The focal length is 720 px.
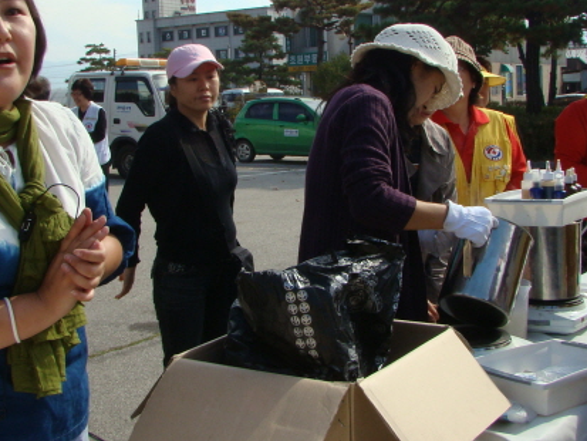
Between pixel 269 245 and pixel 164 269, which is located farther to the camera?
pixel 269 245

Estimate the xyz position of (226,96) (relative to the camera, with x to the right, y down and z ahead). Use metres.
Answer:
(-3.18, -5.94, 34.03)

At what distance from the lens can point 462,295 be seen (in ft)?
6.63

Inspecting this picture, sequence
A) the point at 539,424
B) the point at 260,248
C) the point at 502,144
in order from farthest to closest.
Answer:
the point at 260,248 > the point at 502,144 > the point at 539,424

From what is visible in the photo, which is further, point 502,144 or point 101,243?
point 502,144

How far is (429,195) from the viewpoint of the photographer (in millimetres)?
2831

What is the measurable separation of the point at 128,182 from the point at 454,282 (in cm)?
140

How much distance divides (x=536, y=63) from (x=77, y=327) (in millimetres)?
18479

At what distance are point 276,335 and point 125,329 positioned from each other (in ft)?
12.2

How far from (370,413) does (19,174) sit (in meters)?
0.79

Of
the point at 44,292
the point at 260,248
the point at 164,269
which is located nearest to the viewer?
the point at 44,292

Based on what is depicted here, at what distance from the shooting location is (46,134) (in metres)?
1.45

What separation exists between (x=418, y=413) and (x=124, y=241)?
2.43 ft

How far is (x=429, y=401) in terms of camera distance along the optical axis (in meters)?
1.38

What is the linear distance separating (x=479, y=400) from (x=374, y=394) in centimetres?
34

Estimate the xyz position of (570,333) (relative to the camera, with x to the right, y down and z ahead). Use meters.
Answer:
(0.91, 0.37, 2.34)

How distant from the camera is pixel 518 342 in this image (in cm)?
214

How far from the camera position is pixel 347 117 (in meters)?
2.07

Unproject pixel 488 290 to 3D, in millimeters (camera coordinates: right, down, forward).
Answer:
(547, 197, 2010)

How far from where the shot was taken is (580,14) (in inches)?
618

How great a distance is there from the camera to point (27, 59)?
138 cm

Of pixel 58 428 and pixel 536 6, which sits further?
pixel 536 6

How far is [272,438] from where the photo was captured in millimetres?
1290
